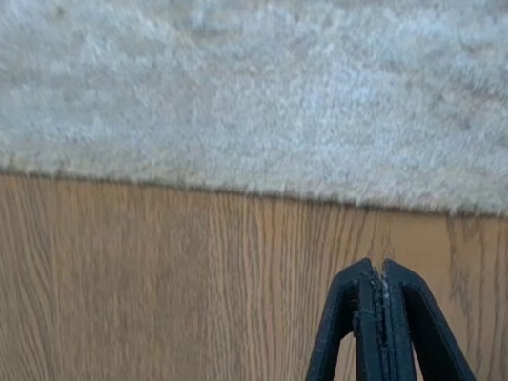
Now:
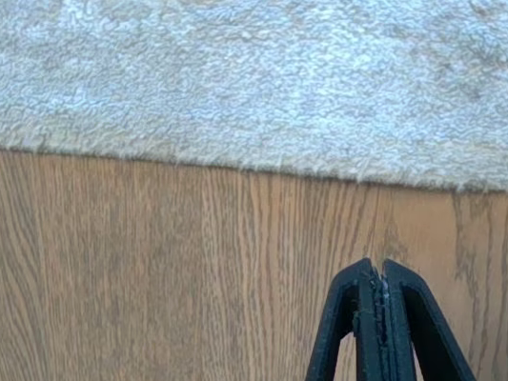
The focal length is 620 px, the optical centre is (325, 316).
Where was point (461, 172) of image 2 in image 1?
[454, 197]
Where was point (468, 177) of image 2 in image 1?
[460, 201]
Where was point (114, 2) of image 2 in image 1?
[132, 40]
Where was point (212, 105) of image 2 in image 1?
[220, 133]
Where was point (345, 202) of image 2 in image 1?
[344, 225]
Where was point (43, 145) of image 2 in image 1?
[60, 170]
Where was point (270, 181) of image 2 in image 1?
[273, 205]
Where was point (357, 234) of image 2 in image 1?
[356, 256]
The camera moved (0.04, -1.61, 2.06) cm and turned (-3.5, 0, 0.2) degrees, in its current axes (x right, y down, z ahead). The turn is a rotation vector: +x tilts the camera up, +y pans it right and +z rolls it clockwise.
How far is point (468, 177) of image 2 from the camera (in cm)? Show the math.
In image 1: (460, 201)
Lens distortion: small
With the camera's turn undone = (460, 201) rotated by (3.5, 0, -0.2) degrees = (461, 161)
Disparity in y = 161 − 177 = -16 px
Pixels from centre = 161 − 316 = -155 px
Depth = (focal length × move down − pixels from centre × move ahead) ÷ disparity = (620 × (-1.61) − (-155) × 2.06) ÷ (-16) = (-998.2 − (-319.3)) ÷ (-16) = -678.9 ÷ (-16) = 42.4 cm
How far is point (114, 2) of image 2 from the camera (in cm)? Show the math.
In image 1: (132, 40)
Lens distortion: small
With the camera's turn undone = (132, 40) rotated by (3.5, 0, -0.2) degrees = (125, -6)
Disparity in x = 125 − 114 = 11 px
Pixels from centre = 125 − 325 = -200 px
Depth = (focal length × move right − pixels from centre × move ahead) ÷ disparity = (620 × 0.04 − (-200) × 2.06) ÷ 11 = (24.8 − (-412)) ÷ 11 = 436.8 ÷ 11 = 39.7 cm
